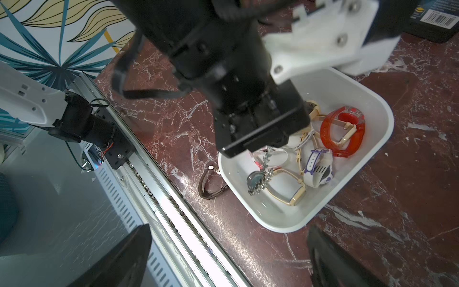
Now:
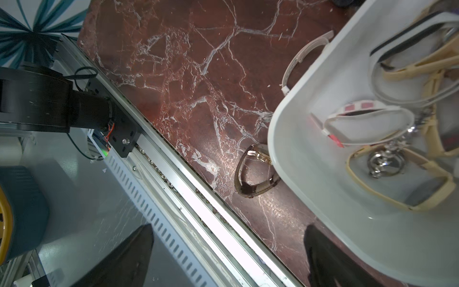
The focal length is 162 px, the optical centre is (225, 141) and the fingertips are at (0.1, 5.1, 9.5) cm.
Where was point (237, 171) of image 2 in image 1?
[201, 182]
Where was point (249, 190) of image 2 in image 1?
[208, 194]
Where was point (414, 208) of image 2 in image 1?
[289, 203]
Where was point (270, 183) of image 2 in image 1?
[222, 189]
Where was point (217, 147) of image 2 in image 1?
[190, 166]
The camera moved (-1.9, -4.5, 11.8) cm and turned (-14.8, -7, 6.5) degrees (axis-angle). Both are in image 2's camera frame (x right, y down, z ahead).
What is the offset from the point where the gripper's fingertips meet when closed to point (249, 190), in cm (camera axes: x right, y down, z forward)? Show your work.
Match in image 1: (208, 194)
Lens distortion: small
Corrected for the turn = (208, 194) rotated by (14.8, 7, -6.5) degrees = (232, 151)
Parallax in y = 151 - 190 = -39 px
Pixels from centre = 151 - 141 = 10 px
Depth = (focal length × move down - pixels from centre × move ahead) / parallax = (162 × (-4.5) - 10 × 11.8) / (-39) = (-729 - 118) / (-39) = -847 / (-39) = 21.7 cm
Right of the camera ≈ 3.3 cm
Down from the camera ≈ 6.1 cm
Offset = (right, down, depth) - fingertips = (3.3, 6.1, 21.7) - (0.1, 5.1, 9.5) = (3.2, 1.0, 12.2) cm
Between the fingers? no
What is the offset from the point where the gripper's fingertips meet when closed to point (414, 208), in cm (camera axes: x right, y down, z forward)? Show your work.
Match in image 1: (289, 203)
Lens distortion: small
Corrected for the turn = (289, 203) rotated by (14.8, 7, -6.5) degrees = (313, 152)
Parallax in x = 313 - 414 = -101 px
Pixels from centre = 313 - 225 = 88 px
Depth = (focal length × move right - pixels from centre × move ahead) / parallax = (162 × (-1.9) - 88 × 11.8) / (-101) = (-307.8 - 1038.4) / (-101) = -1346.2 / (-101) = 13.3 cm
Right of the camera ≈ 15.7 cm
Down from the camera ≈ 5.2 cm
Offset = (right, down, depth) - fingertips = (15.7, 5.2, 13.3) - (0.1, 5.1, 9.5) = (15.6, 0.1, 3.8) cm
Between the fingers? no
